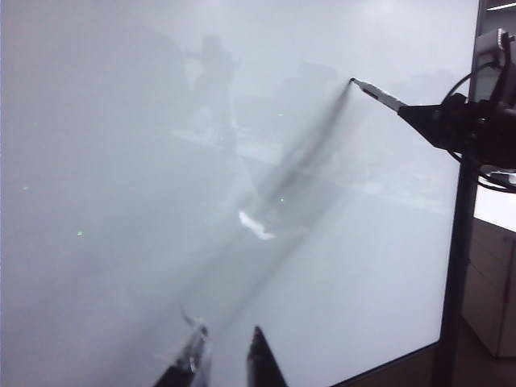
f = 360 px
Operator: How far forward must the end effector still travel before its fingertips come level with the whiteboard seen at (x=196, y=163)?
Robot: 0.346m
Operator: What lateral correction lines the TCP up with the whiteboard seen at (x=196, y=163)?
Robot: Left: 0.078m
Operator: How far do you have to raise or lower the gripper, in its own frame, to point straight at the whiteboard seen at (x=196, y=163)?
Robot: Down: 0.105m
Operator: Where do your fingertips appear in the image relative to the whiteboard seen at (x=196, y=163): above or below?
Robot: Below
